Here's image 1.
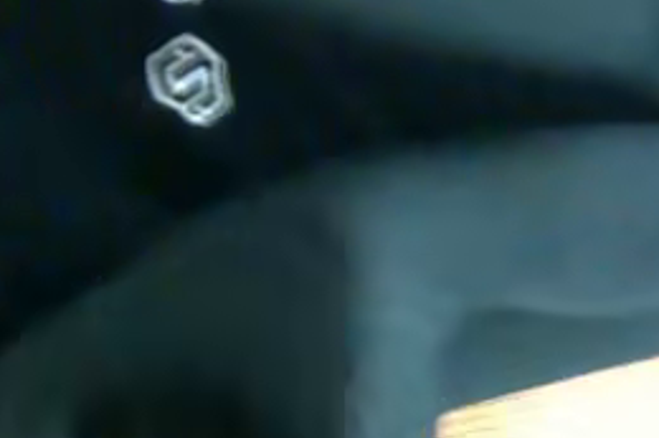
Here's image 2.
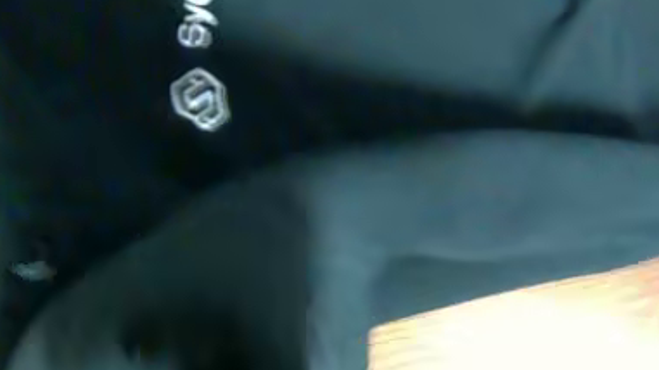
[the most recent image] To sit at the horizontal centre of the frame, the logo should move right.
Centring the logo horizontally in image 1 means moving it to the right.
